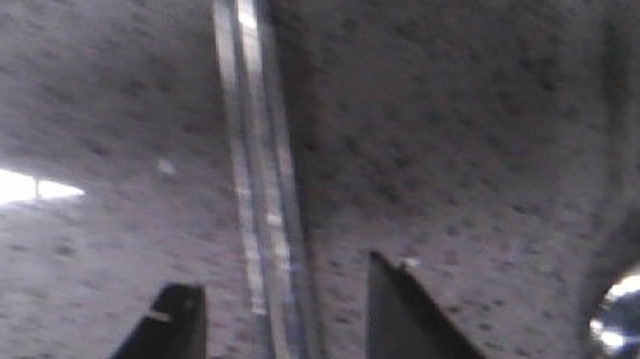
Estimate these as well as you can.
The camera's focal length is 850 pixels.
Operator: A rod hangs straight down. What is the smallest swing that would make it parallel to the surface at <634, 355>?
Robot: 67°
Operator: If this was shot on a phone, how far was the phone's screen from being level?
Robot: 19°
